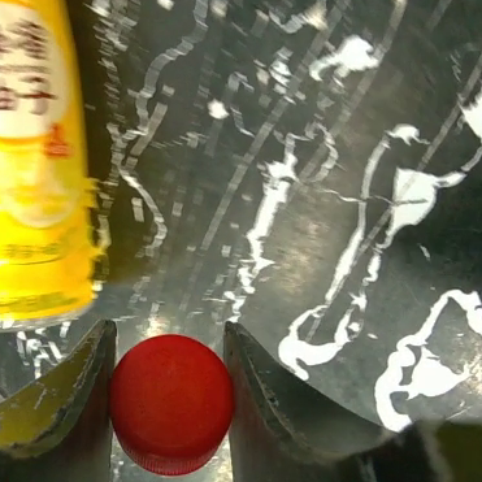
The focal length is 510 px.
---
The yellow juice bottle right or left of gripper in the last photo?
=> left
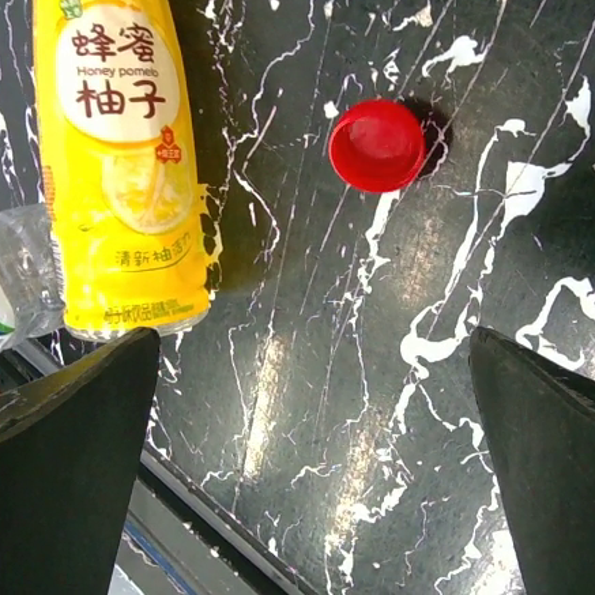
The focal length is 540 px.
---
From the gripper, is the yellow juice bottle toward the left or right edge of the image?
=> left
